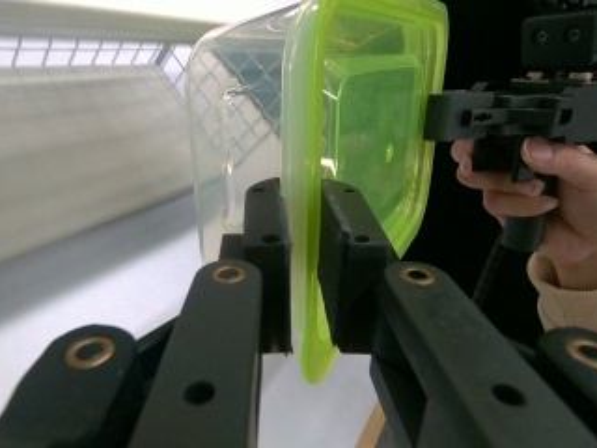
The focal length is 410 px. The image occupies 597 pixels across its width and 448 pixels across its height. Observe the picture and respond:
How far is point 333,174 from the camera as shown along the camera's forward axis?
0.198 meters

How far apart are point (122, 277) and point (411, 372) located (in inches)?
11.22

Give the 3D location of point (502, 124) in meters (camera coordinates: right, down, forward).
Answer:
(0.113, -0.056, 0.233)

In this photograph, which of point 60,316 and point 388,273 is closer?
point 388,273

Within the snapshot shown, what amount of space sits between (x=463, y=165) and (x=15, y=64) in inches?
14.42

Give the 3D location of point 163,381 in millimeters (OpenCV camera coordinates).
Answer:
(-18, 20, 51)

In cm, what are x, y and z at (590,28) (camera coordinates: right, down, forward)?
(15.8, -10.6, 22.9)

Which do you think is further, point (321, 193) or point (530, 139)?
point (530, 139)

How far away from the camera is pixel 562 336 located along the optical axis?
6.4 centimetres

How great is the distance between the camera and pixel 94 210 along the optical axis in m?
0.315

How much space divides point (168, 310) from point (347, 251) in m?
0.276

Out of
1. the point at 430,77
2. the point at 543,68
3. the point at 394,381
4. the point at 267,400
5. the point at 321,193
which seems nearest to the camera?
the point at 394,381

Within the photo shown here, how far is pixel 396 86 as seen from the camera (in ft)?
0.658

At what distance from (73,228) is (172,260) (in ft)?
0.285

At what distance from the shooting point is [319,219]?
0.110 meters

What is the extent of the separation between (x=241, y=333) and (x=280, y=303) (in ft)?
0.085

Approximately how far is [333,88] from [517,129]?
122mm

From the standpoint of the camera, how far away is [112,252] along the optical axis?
0.316 metres

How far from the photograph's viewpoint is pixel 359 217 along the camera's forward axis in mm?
96

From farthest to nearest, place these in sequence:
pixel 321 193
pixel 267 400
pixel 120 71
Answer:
pixel 120 71
pixel 267 400
pixel 321 193

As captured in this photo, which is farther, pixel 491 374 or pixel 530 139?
pixel 530 139

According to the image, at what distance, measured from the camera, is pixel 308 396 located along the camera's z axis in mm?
382

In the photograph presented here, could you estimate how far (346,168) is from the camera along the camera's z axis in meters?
0.200
